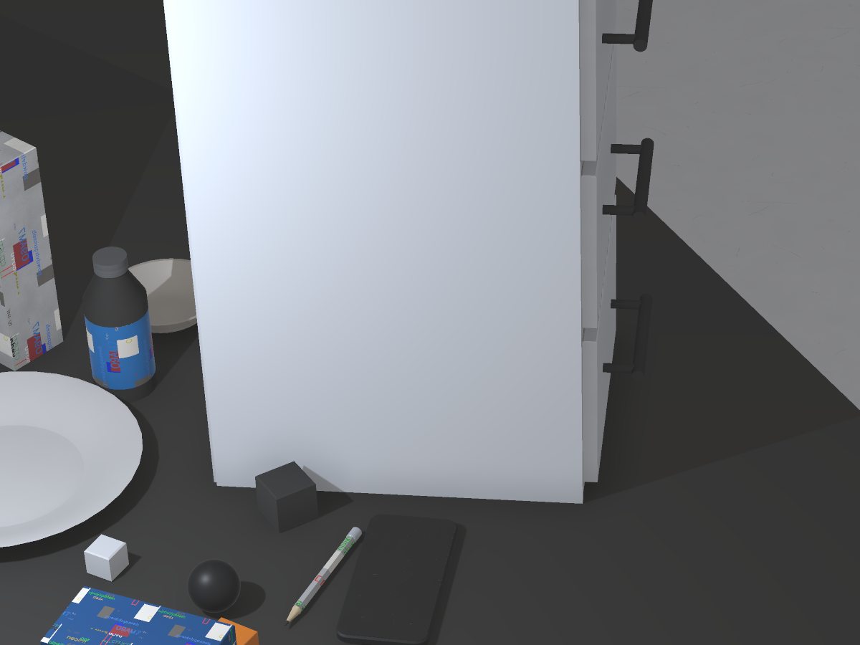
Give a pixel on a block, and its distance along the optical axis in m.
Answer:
(106, 557), 2.235 m

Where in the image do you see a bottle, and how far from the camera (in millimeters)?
(119, 328), 2402 millimeters

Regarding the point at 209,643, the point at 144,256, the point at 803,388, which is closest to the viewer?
the point at 209,643

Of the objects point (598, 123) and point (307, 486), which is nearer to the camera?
point (598, 123)

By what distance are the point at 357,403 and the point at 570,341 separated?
191 mm

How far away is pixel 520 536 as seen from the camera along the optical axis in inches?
89.59

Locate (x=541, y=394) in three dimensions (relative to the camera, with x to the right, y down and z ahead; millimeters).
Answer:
(91, 59, 2247)

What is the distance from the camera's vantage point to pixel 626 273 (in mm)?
2586

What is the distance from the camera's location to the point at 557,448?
2.28 meters

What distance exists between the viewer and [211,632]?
2074mm

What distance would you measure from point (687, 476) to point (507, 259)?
28.6cm

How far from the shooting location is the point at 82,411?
7.931 ft

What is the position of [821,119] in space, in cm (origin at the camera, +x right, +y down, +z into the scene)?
(56.3, -29.2, 396.2)

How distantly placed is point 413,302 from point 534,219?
0.13 meters

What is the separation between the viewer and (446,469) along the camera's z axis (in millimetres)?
2304

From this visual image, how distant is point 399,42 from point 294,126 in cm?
11.5

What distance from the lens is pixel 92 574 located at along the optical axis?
2254 mm

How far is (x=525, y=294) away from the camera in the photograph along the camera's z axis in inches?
86.30

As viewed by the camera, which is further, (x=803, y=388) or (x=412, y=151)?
(x=803, y=388)
